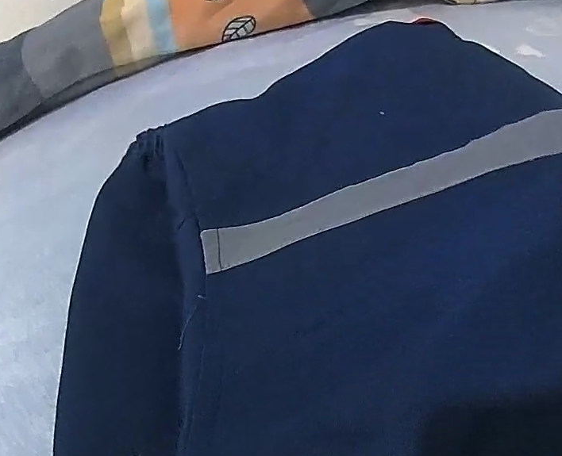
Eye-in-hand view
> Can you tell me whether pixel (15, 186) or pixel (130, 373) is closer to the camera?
pixel (130, 373)
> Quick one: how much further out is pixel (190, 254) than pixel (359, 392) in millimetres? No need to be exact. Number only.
60
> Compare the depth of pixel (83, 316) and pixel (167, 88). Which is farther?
pixel (167, 88)
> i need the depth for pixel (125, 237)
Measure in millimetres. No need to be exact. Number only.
207
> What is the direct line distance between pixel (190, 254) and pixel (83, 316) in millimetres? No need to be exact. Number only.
49
